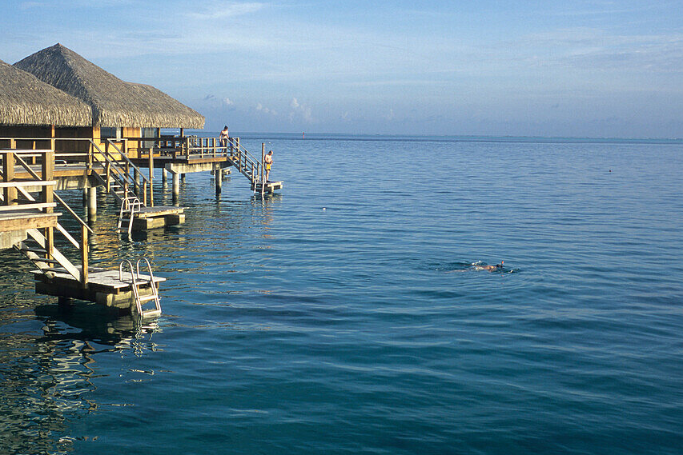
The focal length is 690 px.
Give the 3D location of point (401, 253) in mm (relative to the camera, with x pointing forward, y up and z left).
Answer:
(23432, -899, -2046)

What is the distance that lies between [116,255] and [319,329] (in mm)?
10128

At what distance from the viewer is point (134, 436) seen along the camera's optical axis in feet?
30.9

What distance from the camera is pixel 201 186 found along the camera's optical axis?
52903 mm

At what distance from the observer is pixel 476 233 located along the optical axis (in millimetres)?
28268

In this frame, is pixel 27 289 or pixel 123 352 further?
pixel 27 289

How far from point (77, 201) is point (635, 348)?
3326 cm

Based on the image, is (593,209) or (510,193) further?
(510,193)

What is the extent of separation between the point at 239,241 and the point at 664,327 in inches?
601

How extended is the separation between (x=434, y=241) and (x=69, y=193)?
27.8 m

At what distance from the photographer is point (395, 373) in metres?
11.9

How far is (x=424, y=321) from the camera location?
49.7 feet

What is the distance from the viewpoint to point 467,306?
16475 millimetres

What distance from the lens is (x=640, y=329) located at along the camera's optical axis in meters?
14.8

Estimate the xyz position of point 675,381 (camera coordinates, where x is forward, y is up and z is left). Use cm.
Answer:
(1178, -262, -568)

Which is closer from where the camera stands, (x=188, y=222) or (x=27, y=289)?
(x=27, y=289)

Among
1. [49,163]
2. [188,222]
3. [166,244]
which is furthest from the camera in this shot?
[188,222]

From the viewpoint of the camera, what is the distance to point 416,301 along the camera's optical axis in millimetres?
16903

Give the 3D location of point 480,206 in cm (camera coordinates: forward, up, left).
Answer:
(3878, 118, -782)

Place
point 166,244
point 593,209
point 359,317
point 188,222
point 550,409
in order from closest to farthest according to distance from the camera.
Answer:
point 550,409 → point 359,317 → point 166,244 → point 188,222 → point 593,209

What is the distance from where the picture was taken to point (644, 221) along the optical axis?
108ft

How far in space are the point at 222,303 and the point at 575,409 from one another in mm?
8768

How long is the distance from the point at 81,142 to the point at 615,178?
50.2 metres
